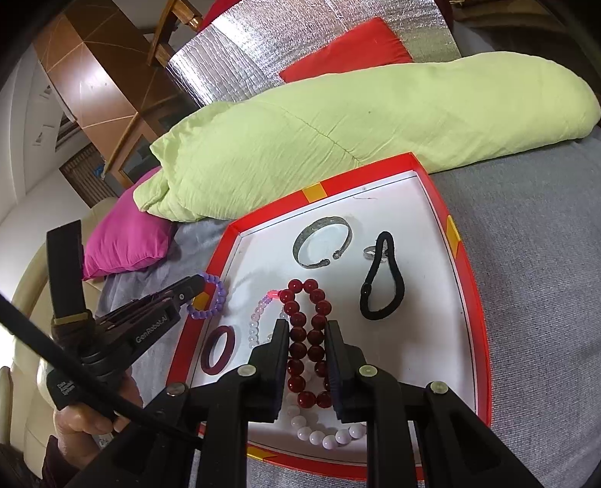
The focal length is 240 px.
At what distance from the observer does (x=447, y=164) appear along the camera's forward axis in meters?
0.207

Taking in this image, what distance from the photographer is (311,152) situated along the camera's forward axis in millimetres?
261

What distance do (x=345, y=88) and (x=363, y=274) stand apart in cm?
21.8

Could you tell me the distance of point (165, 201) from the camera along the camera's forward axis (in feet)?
1.321

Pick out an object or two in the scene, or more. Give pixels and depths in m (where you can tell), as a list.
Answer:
- red bracelet (306, 328)
- tray (472, 301): 0.099 m

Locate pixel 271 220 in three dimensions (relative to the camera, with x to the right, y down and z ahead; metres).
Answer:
(-0.039, -0.031, 0.315)

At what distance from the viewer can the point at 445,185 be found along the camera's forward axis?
201mm

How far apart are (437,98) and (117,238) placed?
698mm

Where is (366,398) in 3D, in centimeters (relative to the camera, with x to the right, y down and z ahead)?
(2.1, 4.9, 6.1)

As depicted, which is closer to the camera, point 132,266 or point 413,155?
point 413,155

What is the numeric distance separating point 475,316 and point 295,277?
158 millimetres

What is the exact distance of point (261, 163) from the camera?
28.6 cm

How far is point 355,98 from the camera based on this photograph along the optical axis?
0.735ft

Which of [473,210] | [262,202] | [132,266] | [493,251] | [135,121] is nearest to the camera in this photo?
[493,251]

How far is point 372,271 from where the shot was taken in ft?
0.547

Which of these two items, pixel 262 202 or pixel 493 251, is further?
pixel 262 202

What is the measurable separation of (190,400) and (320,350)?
71mm

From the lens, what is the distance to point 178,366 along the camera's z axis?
202 mm
